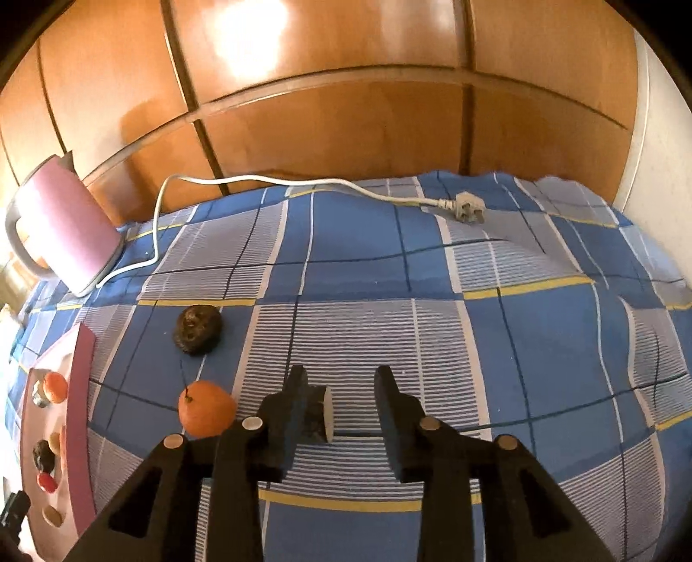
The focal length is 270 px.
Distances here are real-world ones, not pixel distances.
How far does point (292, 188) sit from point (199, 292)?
17.9 cm

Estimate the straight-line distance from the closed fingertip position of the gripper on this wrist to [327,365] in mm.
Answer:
58

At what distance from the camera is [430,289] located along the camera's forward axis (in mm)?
214

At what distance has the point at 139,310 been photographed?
0.799 feet

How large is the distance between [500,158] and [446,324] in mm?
312

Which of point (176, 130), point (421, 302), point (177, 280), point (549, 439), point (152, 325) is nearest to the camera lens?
point (549, 439)

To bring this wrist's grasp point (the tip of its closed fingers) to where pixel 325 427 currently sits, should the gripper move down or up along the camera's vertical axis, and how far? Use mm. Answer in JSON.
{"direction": "down", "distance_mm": 30}

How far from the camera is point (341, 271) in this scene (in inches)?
9.47

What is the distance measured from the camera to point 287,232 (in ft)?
0.947

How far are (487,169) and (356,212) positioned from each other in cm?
25.0

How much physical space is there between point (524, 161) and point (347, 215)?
1.035ft

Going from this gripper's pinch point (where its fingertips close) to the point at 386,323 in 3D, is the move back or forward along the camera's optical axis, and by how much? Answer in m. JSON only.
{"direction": "forward", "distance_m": 0.071}

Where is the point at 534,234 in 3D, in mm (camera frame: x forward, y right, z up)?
(240, 224, 77)

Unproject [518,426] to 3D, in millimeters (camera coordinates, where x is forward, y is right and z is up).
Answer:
(132, 117, -82)

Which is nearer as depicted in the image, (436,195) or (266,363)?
(266,363)

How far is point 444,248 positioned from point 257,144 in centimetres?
30.4

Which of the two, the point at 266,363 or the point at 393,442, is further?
the point at 266,363

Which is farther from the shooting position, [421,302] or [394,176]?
[394,176]

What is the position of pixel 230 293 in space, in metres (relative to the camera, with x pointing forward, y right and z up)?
(0.243, -0.107, 0.008)

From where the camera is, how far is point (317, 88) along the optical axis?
0.266m

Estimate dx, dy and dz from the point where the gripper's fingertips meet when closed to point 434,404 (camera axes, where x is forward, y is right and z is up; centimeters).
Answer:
(2.6, 6.0, -3.0)

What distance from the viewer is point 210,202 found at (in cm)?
36.7

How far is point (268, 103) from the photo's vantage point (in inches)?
11.07

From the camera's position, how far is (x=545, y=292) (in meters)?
0.174

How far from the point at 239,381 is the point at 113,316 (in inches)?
8.75

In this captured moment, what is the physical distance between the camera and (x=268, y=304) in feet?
0.744

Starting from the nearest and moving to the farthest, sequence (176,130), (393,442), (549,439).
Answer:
(393,442), (549,439), (176,130)
